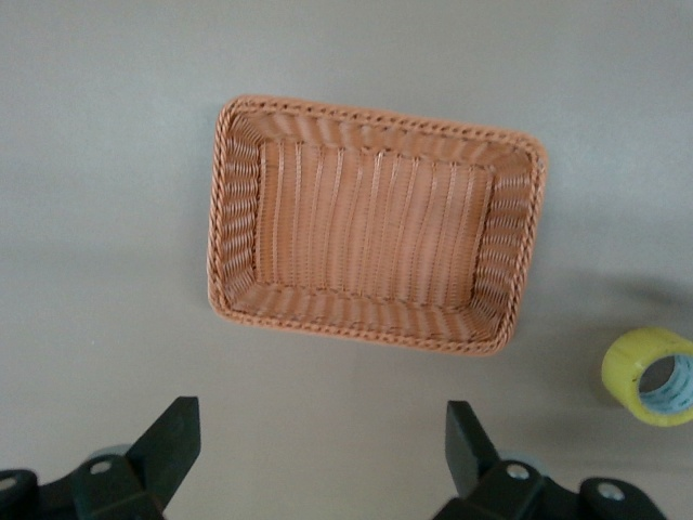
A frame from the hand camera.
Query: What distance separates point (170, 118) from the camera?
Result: approximately 490 millimetres
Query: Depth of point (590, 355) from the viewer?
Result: approximately 544 millimetres
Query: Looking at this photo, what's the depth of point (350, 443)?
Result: approximately 578 millimetres
